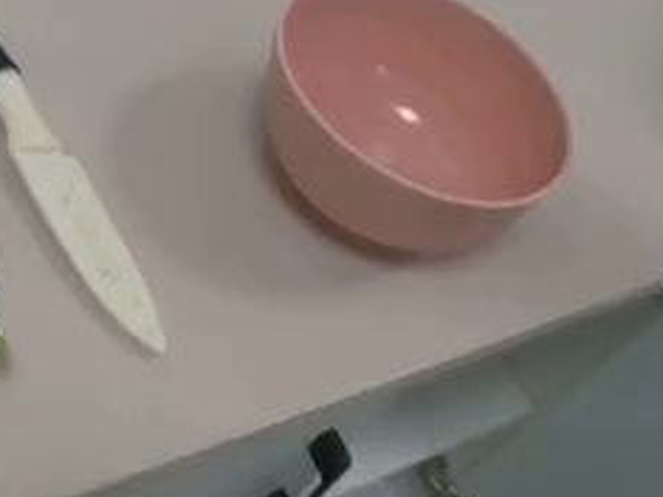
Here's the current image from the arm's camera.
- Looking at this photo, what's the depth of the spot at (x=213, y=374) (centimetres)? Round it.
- 37 cm
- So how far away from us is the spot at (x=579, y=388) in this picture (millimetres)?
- 892 mm
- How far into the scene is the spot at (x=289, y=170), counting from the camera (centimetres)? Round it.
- 42 cm
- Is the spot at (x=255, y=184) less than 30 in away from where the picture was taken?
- yes
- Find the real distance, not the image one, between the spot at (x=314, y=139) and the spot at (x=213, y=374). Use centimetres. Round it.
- 11 cm
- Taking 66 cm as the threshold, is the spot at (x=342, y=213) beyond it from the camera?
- no
